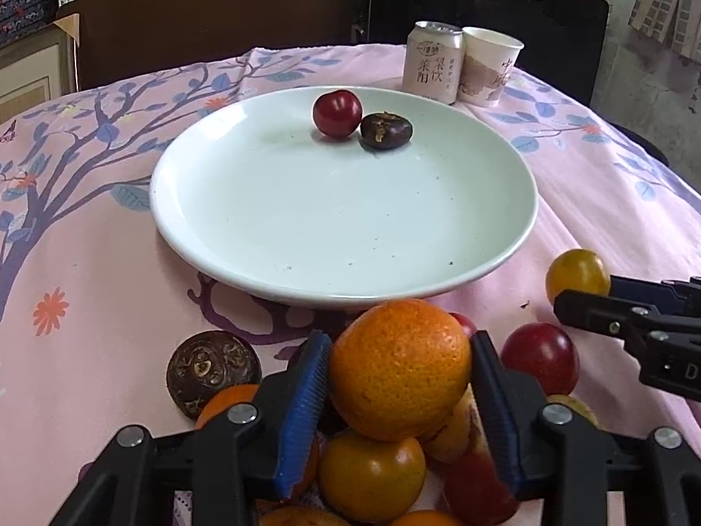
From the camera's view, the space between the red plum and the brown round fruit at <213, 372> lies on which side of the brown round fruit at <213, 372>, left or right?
right
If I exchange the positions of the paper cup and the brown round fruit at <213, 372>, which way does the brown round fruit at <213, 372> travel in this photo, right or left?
right
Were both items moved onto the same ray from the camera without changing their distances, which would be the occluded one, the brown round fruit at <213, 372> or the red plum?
the red plum
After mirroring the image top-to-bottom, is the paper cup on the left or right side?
right
